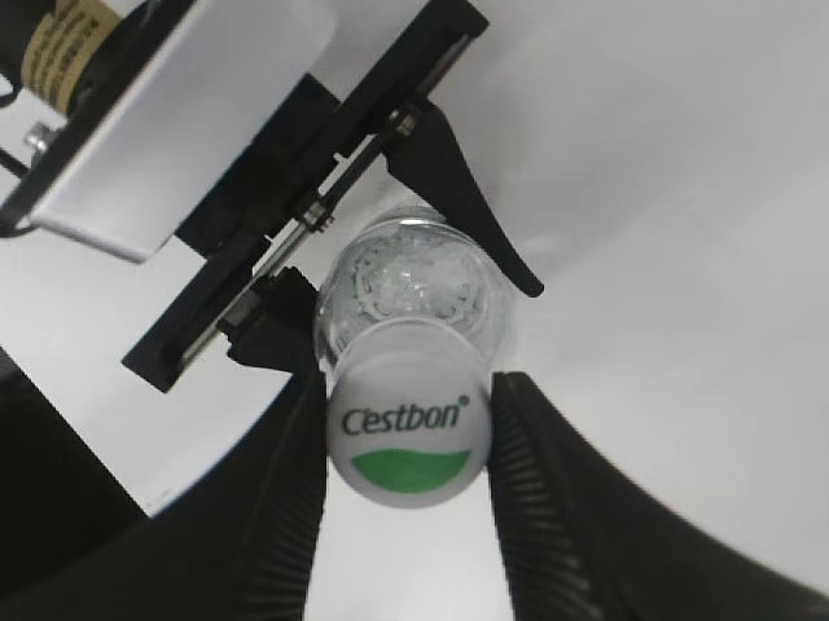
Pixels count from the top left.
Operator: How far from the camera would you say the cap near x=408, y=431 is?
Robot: About 0.113 meters.
